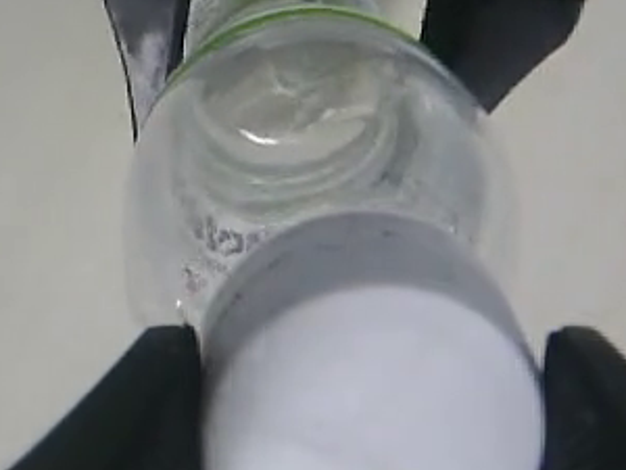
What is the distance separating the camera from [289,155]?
0.550 feet

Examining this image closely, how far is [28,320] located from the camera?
0.349 m

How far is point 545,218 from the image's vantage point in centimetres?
39.8

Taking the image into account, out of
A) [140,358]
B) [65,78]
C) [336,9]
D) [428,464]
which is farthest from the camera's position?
[65,78]

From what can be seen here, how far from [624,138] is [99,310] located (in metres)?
0.208

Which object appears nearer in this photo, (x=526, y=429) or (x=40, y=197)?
(x=526, y=429)

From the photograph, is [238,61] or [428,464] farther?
[238,61]

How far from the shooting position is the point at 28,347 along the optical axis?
13.85 inches

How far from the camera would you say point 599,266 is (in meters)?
0.413

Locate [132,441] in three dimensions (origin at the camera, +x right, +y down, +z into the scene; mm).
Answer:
(-16, 18, 95)

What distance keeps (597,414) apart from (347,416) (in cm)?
2.6

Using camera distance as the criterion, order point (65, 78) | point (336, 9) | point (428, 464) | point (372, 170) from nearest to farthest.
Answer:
point (428, 464) → point (372, 170) → point (336, 9) → point (65, 78)

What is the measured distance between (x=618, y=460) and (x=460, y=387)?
0.023 meters

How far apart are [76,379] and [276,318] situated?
0.259 m

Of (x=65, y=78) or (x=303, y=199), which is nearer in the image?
(x=303, y=199)

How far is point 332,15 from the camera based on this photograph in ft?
0.610

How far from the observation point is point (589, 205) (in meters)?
0.402

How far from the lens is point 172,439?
107 mm

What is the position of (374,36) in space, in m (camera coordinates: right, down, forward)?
(0.011, -0.035, 0.180)

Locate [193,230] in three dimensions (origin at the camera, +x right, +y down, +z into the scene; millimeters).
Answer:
(-20, -1, 170)

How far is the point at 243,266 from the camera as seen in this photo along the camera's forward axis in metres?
0.133

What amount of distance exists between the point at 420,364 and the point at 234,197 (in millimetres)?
69

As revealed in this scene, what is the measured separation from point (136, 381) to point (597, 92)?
314 millimetres
